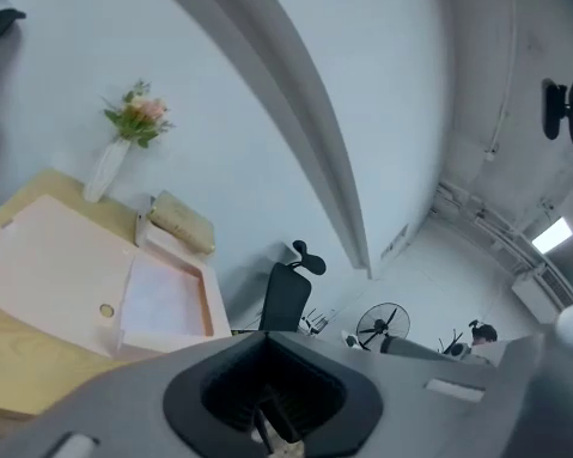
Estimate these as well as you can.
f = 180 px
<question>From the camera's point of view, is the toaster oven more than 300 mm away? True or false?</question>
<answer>There isn't a toaster oven in this view.</answer>
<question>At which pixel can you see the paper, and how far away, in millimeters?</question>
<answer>(165, 300), 357 mm</answer>
